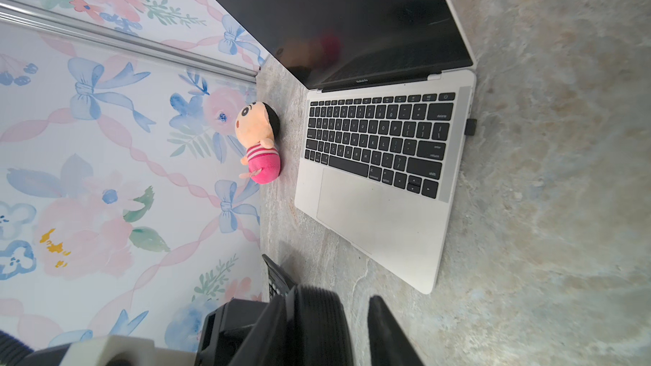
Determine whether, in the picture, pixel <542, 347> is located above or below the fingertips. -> Below
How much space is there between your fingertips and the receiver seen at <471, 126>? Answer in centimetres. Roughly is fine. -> Approx. 21 cm
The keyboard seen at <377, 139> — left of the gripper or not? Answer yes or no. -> No
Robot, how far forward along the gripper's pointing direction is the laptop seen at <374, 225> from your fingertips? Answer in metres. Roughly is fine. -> Approx. 0.19 m
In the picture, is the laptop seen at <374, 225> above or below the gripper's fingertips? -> Above
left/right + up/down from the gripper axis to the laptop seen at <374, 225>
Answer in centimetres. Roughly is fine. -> Right: 6 cm, down: 11 cm
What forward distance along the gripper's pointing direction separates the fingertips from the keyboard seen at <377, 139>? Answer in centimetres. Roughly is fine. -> Approx. 24 cm
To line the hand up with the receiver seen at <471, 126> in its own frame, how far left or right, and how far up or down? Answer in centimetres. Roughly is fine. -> Right: 13 cm, up: 2 cm
